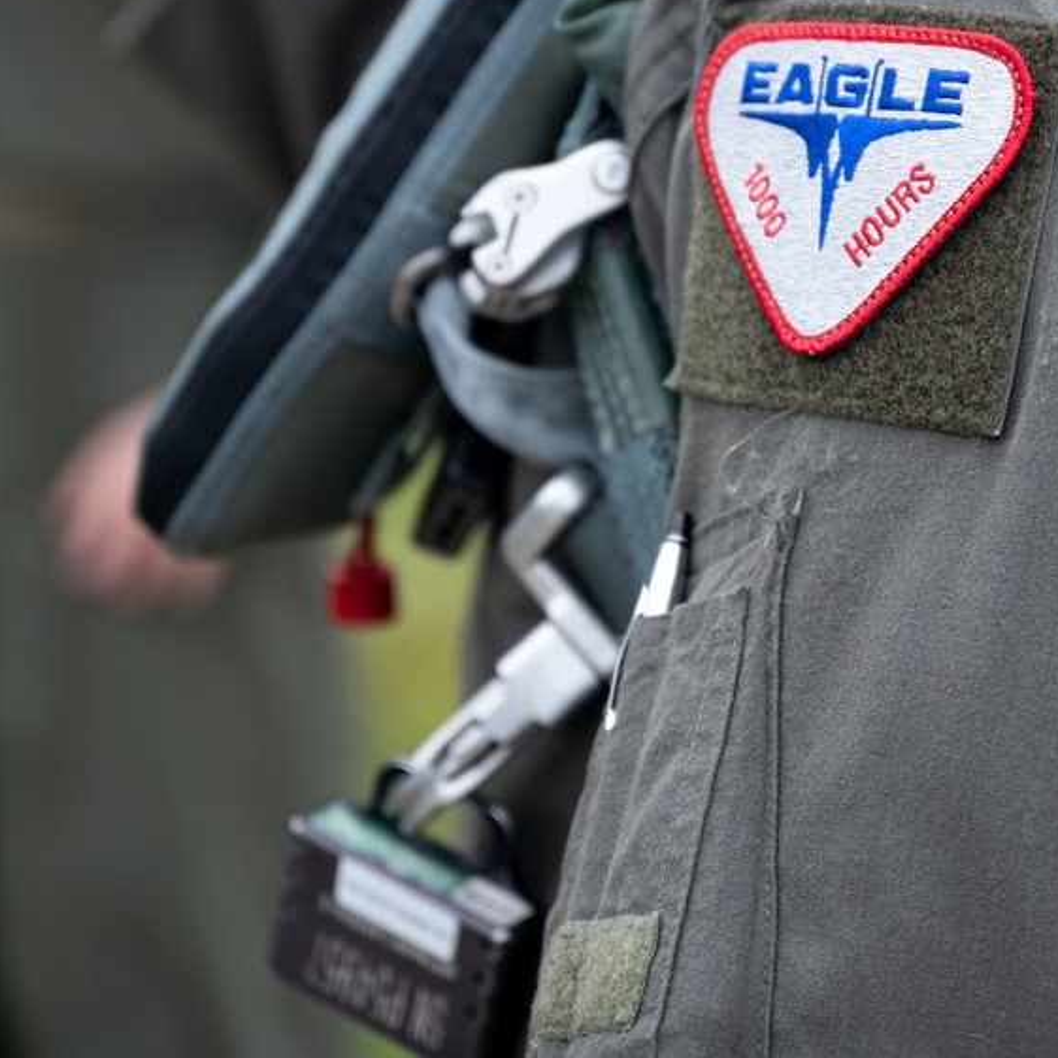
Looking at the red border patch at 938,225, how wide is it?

about 8.1 centimeters

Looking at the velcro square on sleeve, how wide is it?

about 10.1 centimeters

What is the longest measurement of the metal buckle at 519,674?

about 11.3 centimeters

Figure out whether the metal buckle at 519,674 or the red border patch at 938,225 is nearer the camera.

the red border patch

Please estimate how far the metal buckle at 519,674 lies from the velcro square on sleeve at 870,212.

about 22.2 centimeters

